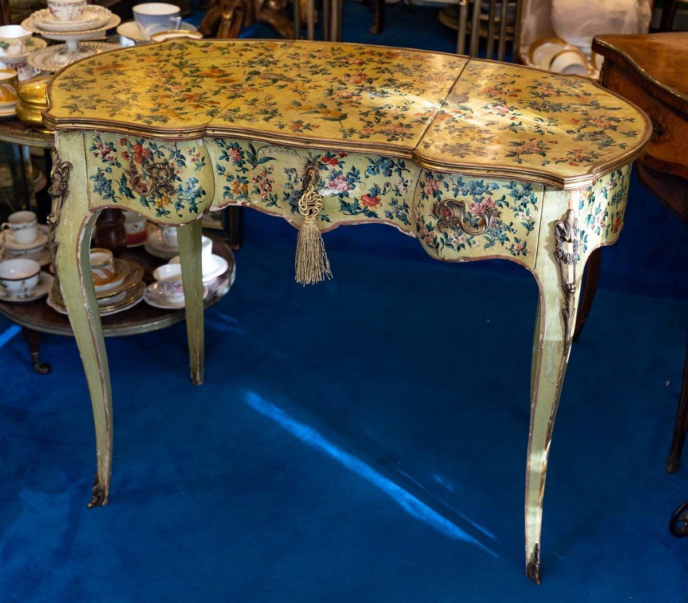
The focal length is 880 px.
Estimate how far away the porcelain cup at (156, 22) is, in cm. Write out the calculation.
Endpoints: (134, 19), (181, 19)
True span ≈ 12.7 cm
Span in pixels = 181 - 134 = 47 px
Distance = focal length × true span / span in pixels = 880 × 12.7 / 47 = 237.8 cm
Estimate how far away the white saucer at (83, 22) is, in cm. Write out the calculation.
Endpoints: (31, 22), (111, 15)
True span ≈ 20.7 cm
Span in pixels = √((111 - 31)² + (22 - 15)²) = 80 px
Distance = focal length × true span / span in pixels = 880 × 20.7 / 80 = 227.7 cm
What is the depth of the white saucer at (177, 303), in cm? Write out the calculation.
Endpoints: (143, 294), (206, 298)
True span ≈ 17.4 cm
Span in pixels = √((206 - 143)² + (298 - 294)²) = 63 px
Distance = focal length × true span / span in pixels = 880 × 17.4 / 63 = 243.0 cm
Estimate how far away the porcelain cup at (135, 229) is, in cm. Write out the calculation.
Endpoints: (130, 212), (133, 247)
True span ≈ 10.8 cm
Span in pixels = √((133 - 130)² + (247 - 212)²) = 35 px
Distance = focal length × true span / span in pixels = 880 × 10.8 / 35 = 271.5 cm
